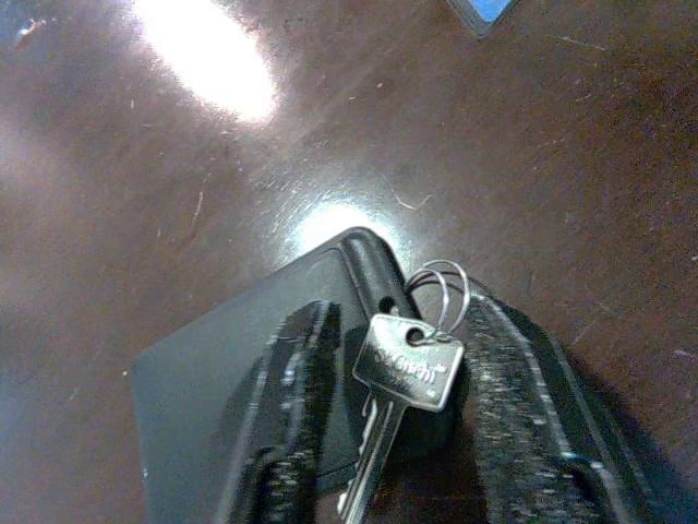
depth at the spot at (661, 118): 10.8 cm
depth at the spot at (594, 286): 10.6 cm
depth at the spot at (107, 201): 20.1 cm
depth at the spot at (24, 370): 19.4 cm
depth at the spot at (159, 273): 17.3 cm
